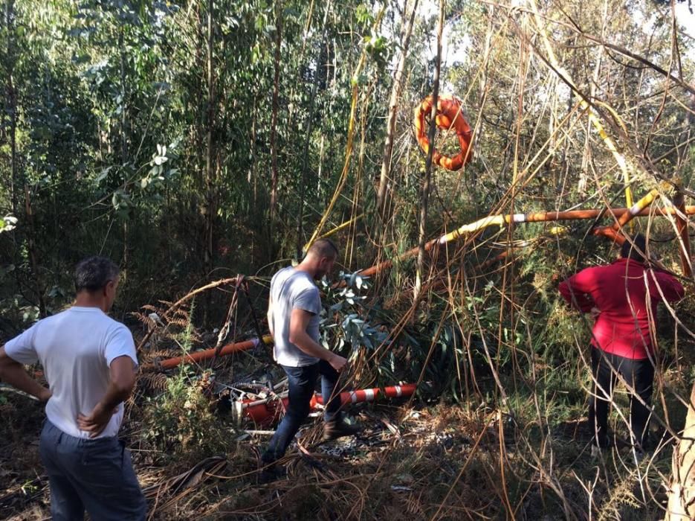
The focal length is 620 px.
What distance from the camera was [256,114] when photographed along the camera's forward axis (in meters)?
7.25

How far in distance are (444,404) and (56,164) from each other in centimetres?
466

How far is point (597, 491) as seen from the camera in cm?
384

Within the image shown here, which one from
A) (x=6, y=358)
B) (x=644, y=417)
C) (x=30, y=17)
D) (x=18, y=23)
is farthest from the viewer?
(x=30, y=17)

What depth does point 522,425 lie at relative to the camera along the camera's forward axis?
4.52m

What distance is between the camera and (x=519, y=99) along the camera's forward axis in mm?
2908

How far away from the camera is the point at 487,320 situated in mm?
5375

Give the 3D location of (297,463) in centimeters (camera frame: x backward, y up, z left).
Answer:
(-401, -131, 32)

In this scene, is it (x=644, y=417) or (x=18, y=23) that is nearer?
(x=644, y=417)

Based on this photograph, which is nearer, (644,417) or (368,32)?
(644,417)

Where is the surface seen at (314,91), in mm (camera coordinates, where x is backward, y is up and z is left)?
(-6426, 1752, 348)

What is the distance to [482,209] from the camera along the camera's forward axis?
6711 mm

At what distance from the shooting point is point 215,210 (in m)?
6.80

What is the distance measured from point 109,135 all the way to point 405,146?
3.35 m

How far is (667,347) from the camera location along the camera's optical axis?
5.49 meters

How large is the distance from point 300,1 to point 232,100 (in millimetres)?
1306

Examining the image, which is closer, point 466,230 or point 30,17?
point 466,230

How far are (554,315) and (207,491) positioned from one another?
341 cm

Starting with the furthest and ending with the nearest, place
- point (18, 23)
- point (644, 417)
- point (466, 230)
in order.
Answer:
point (18, 23), point (466, 230), point (644, 417)

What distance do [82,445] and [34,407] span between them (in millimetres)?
2764

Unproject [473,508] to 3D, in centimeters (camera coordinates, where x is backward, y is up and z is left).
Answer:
(-355, -143, -73)

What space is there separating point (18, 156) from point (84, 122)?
817mm

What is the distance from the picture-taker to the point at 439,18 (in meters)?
3.89
